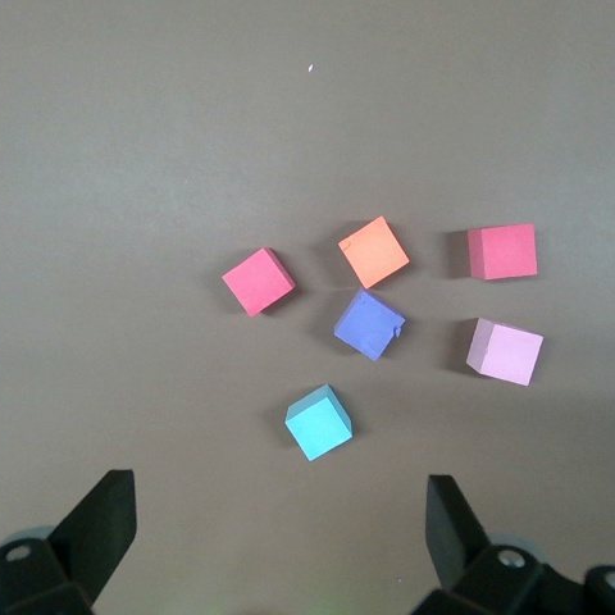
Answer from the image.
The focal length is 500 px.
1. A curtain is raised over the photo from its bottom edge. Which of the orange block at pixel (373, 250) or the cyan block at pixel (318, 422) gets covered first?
the cyan block
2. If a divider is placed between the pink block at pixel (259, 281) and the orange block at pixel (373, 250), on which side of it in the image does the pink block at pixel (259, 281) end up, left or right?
left
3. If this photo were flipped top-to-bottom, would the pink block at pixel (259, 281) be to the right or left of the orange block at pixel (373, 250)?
left
